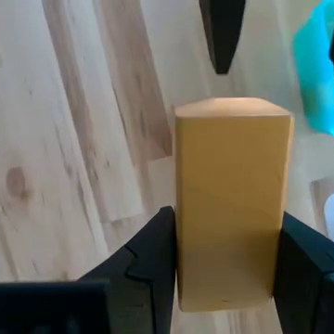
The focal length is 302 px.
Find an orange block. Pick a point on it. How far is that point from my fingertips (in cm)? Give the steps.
Where the fingertips would meet: pixel (218, 219), depth ≈ 10.9 cm
Orange block: pixel (231, 204), depth ≈ 8.0 cm
Ahead = object depth − fingertip depth = 8.0 − 10.9 = -2.9 cm
Right of the fingertips ≈ 0.1 cm
Down from the fingertips ≈ -0.9 cm
Total distance = √(ahead² + right² + down²) = √((-2.9)² + 0.1² + (-0.9)²) = 3.0 cm
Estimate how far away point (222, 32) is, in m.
0.110
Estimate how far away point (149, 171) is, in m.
0.304
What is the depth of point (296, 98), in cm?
32.6
